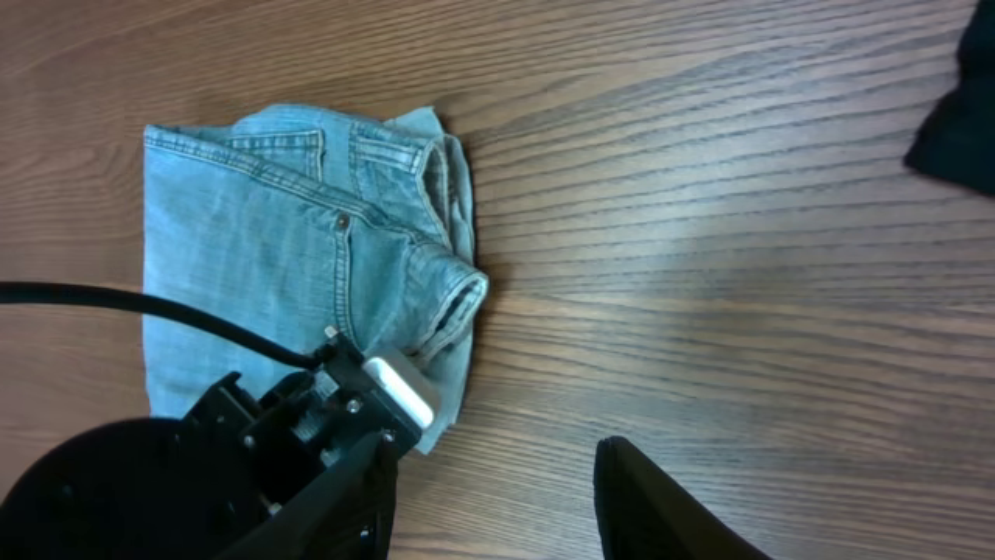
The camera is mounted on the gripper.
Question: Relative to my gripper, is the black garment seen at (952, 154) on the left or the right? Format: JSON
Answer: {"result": "right"}

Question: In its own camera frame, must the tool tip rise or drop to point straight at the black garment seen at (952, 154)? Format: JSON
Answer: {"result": "up"}

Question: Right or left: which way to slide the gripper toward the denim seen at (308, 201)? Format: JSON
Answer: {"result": "left"}

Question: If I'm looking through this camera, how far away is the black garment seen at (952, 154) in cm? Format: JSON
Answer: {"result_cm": 20.7}

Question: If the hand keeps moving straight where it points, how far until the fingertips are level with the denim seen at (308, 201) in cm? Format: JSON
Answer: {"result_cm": 24.8}

